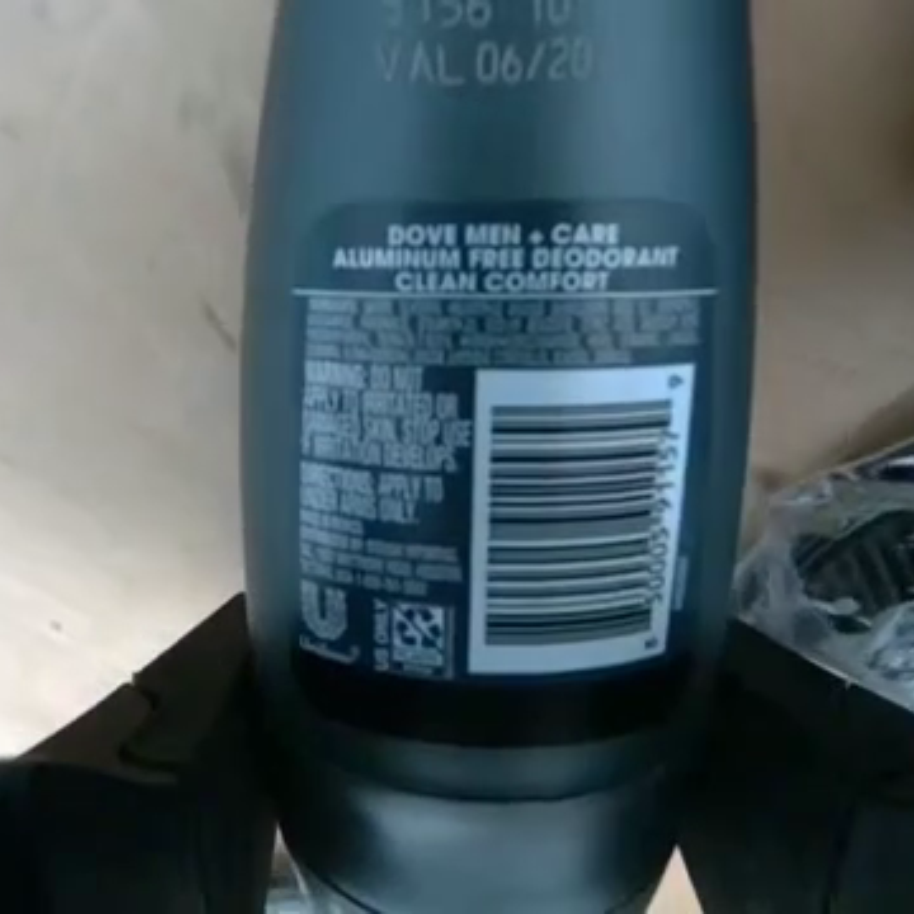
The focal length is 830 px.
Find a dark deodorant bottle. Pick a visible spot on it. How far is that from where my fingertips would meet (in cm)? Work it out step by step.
Where the fingertips would meet: pixel (464, 609), depth ~ 11.0 cm
Dark deodorant bottle: pixel (501, 280), depth ~ 5.8 cm
Ahead = object depth - fingertip depth = 5.8 - 11.0 = -5.2 cm
Right of the fingertips ~ -0.2 cm
Down from the fingertips ~ -3.2 cm
Distance = sqrt(ahead**2 + right**2 + down**2) = sqrt((-5.2)**2 + (-0.2)**2 + (-3.2)**2) = 6.1 cm
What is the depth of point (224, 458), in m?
0.096
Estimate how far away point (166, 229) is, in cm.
7.8
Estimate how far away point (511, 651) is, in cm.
6.4
